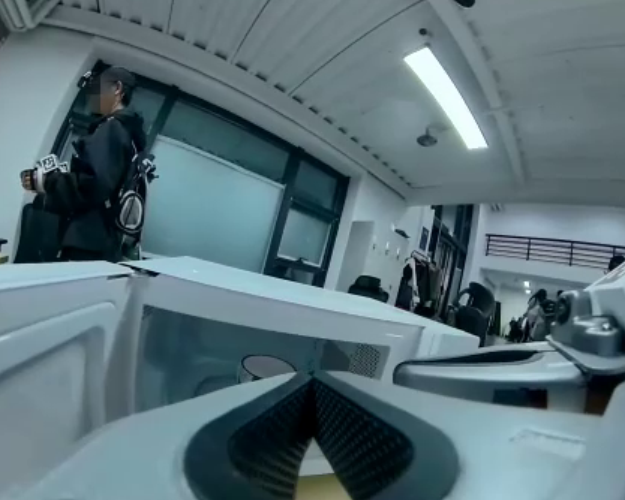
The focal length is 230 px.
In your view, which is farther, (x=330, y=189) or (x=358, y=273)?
(x=330, y=189)

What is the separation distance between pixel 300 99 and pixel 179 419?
9.961 feet

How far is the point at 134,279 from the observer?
161 mm

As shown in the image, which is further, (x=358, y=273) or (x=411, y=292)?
(x=411, y=292)

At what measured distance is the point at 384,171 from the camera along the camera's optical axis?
11.266ft

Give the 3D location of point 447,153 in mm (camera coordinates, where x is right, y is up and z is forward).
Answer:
(1760, 1283, 2632)

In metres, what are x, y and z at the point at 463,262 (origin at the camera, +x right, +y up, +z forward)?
(3.493, -0.252, 4.693)

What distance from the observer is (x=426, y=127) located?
2.344 metres

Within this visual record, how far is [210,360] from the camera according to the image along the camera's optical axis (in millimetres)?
407

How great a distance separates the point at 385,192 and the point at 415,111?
4.938 feet

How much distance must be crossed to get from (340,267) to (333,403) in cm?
293.7

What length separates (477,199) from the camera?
9.632ft

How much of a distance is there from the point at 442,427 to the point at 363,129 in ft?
10.495

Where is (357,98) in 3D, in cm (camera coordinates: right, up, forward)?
(49.5, 166.6, 222.2)

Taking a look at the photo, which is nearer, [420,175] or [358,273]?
[358,273]

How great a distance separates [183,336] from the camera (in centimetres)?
39.1

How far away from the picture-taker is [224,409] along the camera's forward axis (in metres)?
0.068

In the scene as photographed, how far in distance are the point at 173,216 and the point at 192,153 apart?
74.6 cm

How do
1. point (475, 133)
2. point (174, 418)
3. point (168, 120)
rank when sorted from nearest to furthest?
point (174, 418), point (475, 133), point (168, 120)

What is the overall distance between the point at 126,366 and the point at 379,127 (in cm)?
313.0

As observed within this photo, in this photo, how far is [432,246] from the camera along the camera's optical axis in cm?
429.0

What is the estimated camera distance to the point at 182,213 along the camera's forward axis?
223.0 cm

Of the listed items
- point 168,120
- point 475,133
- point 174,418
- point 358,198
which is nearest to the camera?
point 174,418
